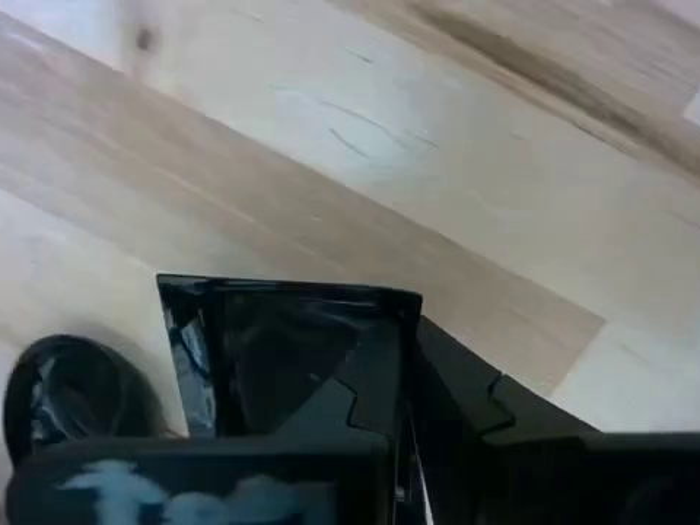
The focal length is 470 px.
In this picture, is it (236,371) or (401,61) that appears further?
(236,371)

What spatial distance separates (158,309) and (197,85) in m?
0.064

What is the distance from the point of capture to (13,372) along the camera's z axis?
148 millimetres

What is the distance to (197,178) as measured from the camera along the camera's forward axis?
0.122m

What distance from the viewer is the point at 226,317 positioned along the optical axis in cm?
12.8

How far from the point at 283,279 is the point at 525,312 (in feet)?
0.204

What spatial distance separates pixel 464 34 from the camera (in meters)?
0.098

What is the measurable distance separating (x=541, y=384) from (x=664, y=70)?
0.077 m

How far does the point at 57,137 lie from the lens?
0.415ft

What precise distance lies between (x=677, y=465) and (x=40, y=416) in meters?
0.167

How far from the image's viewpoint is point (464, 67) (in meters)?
0.101

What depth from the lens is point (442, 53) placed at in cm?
10.0

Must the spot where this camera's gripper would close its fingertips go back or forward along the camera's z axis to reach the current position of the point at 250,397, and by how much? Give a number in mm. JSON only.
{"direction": "forward", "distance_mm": 25}

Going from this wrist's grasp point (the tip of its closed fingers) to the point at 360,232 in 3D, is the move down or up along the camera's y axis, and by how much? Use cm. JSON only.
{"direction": "up", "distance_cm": 2.6}

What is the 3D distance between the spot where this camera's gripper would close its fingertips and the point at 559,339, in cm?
3.9

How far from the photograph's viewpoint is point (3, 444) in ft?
0.567

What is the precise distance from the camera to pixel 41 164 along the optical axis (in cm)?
13.0

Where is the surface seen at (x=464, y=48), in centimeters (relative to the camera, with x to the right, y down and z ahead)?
(2.4, -4.5, 9.9)

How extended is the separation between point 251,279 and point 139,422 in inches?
2.46

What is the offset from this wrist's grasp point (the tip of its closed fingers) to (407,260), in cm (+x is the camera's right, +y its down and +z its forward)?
(0.0, -1.9, 0.9)

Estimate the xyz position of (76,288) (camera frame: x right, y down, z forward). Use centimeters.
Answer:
(-8.1, 0.8, 14.2)

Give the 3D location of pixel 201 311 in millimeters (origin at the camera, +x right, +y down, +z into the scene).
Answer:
(-40, 13, 129)

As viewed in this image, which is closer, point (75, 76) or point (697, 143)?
point (697, 143)

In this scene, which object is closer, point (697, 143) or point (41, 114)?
point (697, 143)
